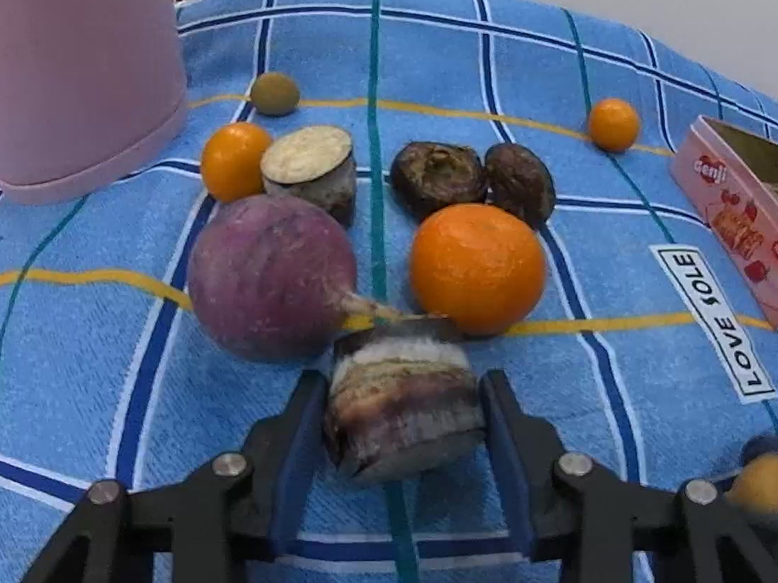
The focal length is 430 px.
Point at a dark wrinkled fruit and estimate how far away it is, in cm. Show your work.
Position in the image: (522, 189)
Endpoints: (484, 160), (554, 202)
Size in pixels = √((554 - 484)² + (202 - 160)²) = 82 px
Real size ≈ 3.5 cm
Depth = focal length × real size / size in pixels = 430 × 3.5 / 82 = 18.4 cm
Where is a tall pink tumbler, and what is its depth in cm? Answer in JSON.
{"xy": [65, 115], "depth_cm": 15.0}
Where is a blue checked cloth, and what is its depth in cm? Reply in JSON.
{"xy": [108, 381], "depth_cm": 11.1}
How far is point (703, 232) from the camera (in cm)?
21.7
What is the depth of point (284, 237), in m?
0.108
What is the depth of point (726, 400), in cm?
13.4
